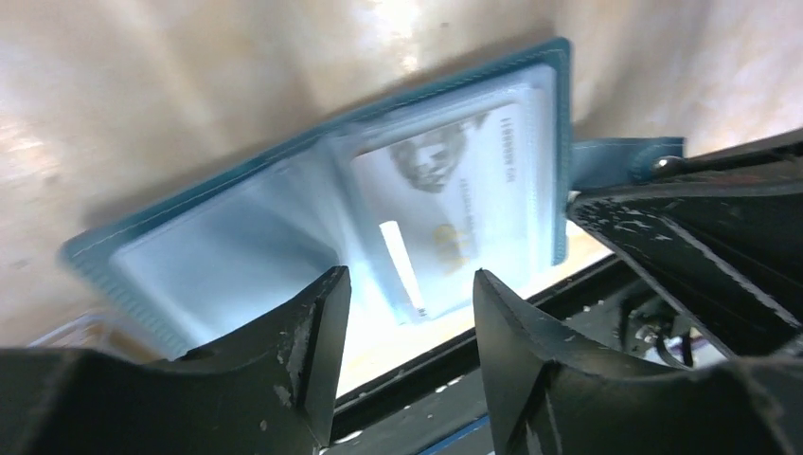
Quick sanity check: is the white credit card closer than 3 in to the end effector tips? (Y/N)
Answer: Y
